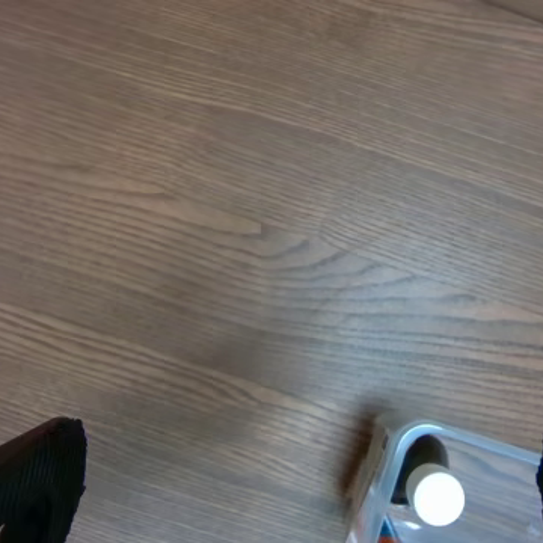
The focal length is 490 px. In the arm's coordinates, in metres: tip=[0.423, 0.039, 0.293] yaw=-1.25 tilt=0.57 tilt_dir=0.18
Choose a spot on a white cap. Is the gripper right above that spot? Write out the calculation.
White cap: at (435, 490)
Spot straight below the gripper: (275, 355)
Offset right in the image ≈ 0.090 m
Offset up in the image ≈ -0.070 m
Image right, in the arm's axes = (cos(yaw), sin(yaw)) = (cos(-1.25), sin(-1.25)) = (0.315, -0.949)
Image up, in the arm's axes = (-sin(yaw), cos(yaw)) = (0.949, 0.315)
Move = offset right × image right + offset up × image up = 0.090 × (0.315, -0.949) + (-0.070) × (0.949, 0.315) = (-0.038, -0.107) m
Target = tip + move = (0.423, 0.039) + (-0.038, -0.107) = (0.385, -0.068) m
Distance to move = √((-0.038)² + (-0.107)²) = 0.114 m
Lined up (within 0.02 m)? 0.114 ≥ 0.02, so no
